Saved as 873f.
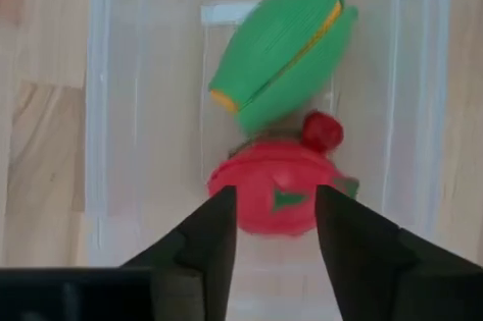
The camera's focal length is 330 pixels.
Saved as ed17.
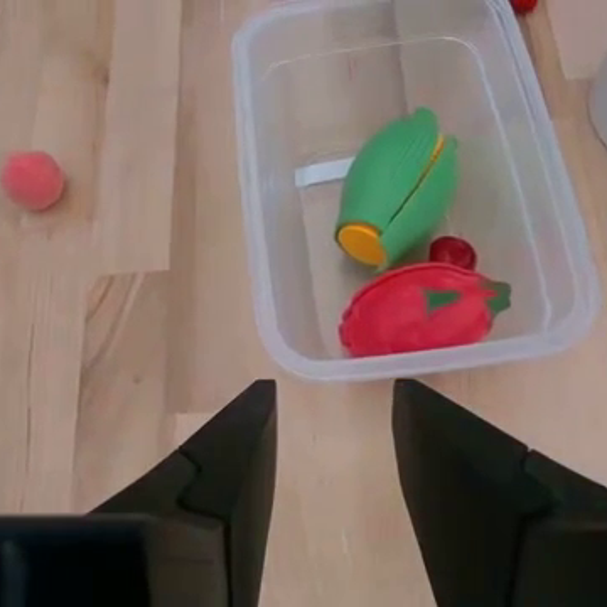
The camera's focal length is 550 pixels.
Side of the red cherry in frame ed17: right.
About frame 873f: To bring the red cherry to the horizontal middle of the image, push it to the left.
